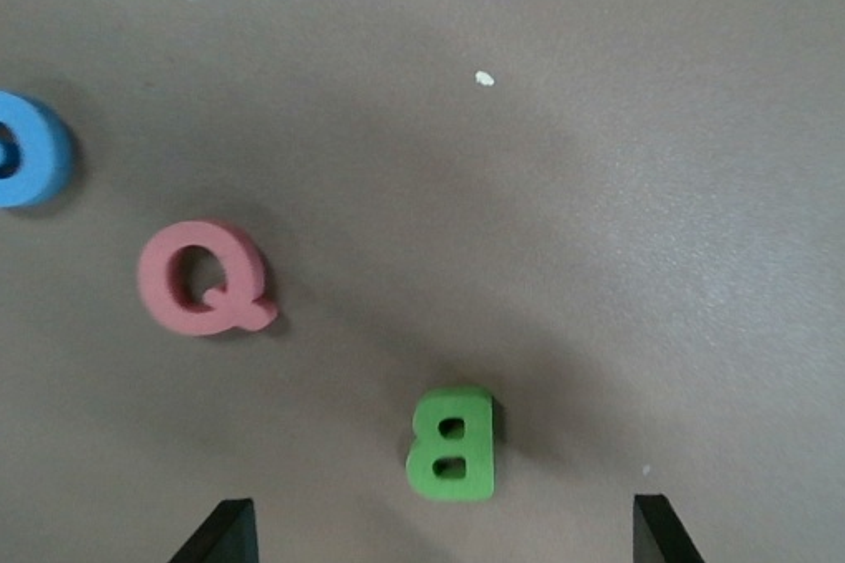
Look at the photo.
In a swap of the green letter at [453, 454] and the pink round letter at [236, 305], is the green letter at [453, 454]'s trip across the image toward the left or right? Left.
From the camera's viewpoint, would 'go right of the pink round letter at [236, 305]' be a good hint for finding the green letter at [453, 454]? Yes.
